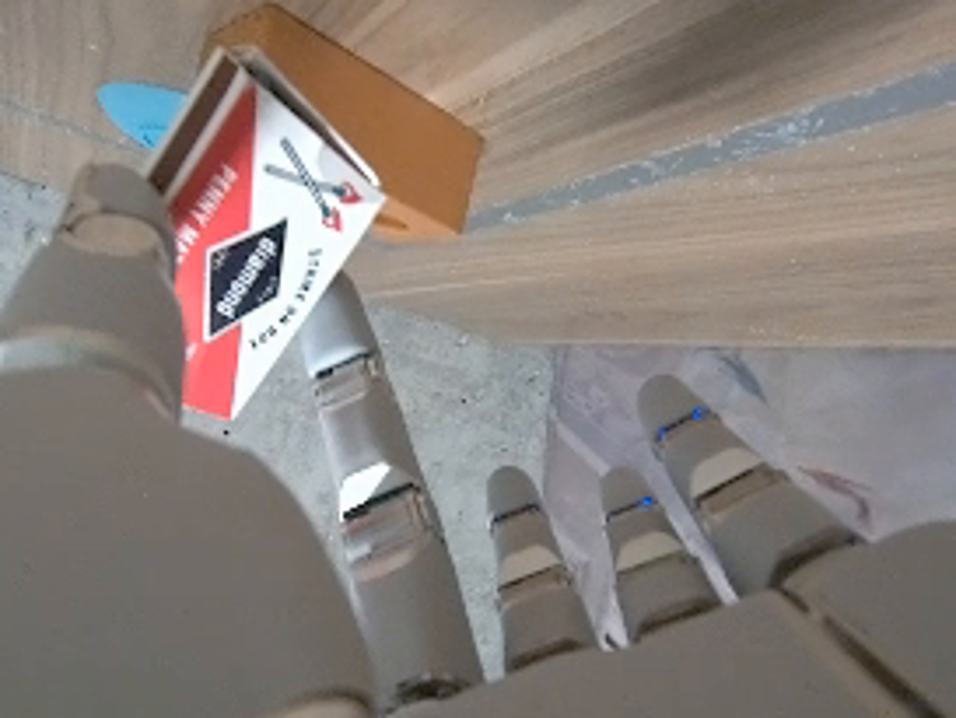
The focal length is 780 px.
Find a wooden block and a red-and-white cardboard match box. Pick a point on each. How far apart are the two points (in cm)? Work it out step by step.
Wooden block: pixel (404, 131), depth ≈ 28.7 cm
Red-and-white cardboard match box: pixel (271, 194), depth ≈ 12.6 cm
Gap across the image ≈ 7.4 cm
Depth gap = 28.7 − 12.6 = 16.1 cm
Straight-line distance = √(gap across the image² + depth gap²) = √(7.4² + 16.1²) = 17.7 cm
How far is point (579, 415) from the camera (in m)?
0.73
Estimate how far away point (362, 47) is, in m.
0.27
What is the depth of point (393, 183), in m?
0.29
